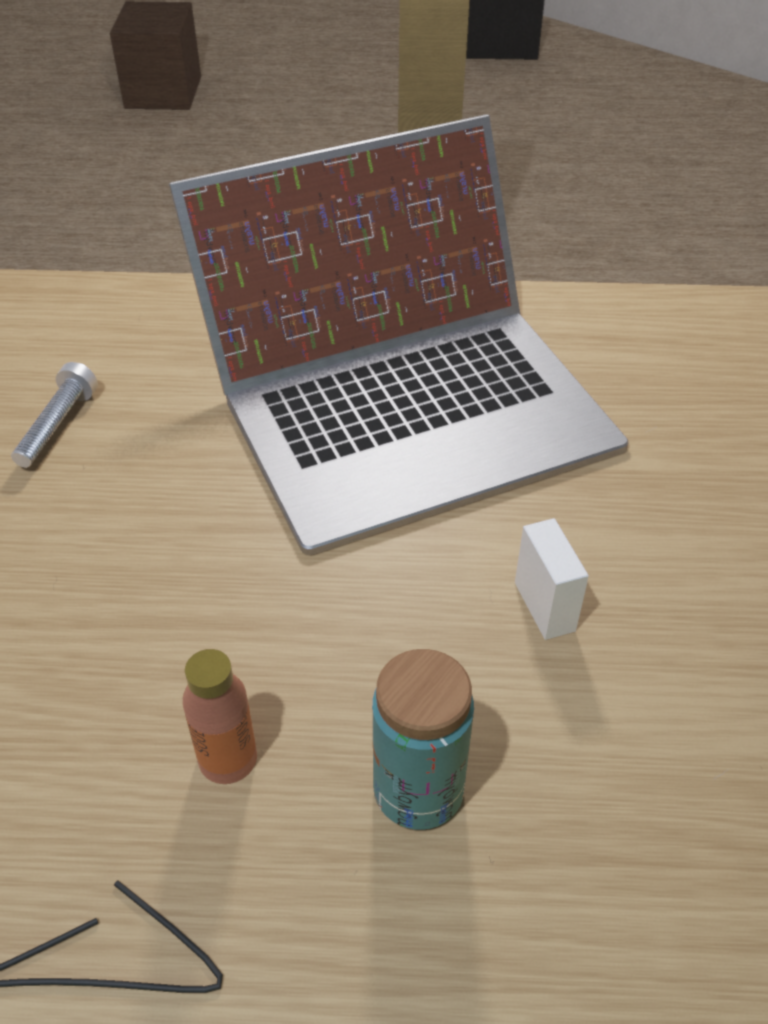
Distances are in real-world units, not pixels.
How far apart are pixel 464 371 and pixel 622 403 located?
0.159m

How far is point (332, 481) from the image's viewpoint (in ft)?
3.053

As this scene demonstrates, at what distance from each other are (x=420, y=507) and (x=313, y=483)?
3.93 inches

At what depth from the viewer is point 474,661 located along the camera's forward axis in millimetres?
814

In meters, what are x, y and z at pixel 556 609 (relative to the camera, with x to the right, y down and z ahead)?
(0.134, 0.075, 0.800)

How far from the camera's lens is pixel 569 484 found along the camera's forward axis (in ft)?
3.101

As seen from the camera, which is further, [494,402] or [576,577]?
[494,402]

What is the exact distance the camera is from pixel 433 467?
0.943 m

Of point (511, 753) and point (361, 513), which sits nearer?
point (511, 753)

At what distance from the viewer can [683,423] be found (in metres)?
1.001

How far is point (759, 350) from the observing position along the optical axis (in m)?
1.076

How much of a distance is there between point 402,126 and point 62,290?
107.8cm

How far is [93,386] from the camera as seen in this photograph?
1007 millimetres

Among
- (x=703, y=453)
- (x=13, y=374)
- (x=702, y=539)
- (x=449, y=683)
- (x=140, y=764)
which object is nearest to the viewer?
(x=449, y=683)

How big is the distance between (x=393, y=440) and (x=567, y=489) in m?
0.167

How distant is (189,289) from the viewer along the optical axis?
114.7 cm

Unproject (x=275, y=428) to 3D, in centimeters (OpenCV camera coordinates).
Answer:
(-10.3, -7.9, 97.8)
